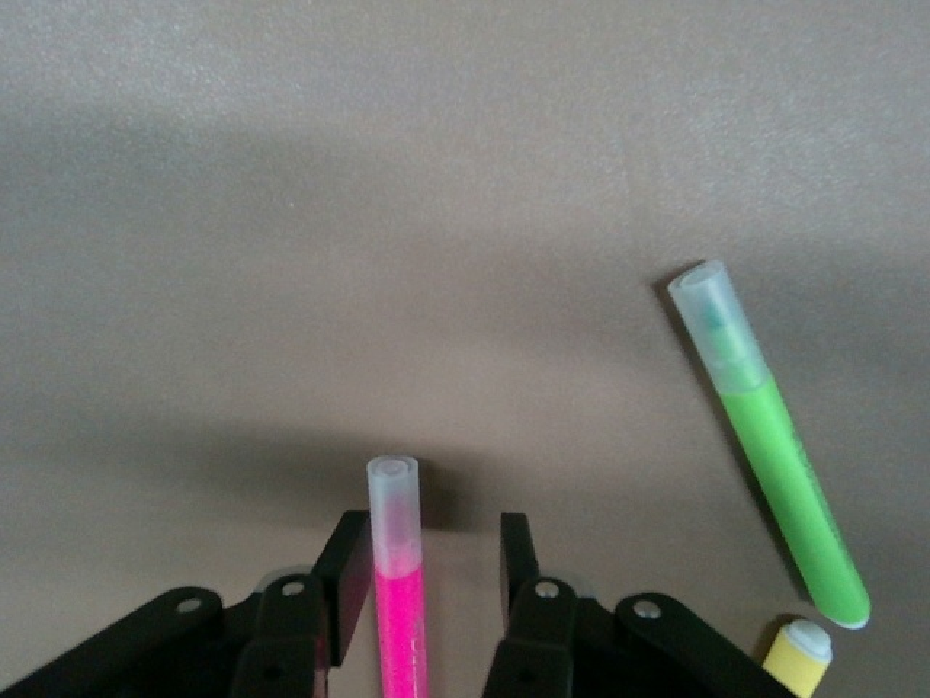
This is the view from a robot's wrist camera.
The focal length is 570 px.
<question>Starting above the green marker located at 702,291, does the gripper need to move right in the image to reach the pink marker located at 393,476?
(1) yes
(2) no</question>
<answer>2</answer>
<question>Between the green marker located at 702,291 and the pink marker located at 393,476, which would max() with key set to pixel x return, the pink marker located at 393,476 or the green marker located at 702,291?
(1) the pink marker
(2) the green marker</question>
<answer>2</answer>
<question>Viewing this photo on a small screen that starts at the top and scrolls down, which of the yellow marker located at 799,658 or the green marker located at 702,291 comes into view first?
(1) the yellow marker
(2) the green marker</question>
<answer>2</answer>
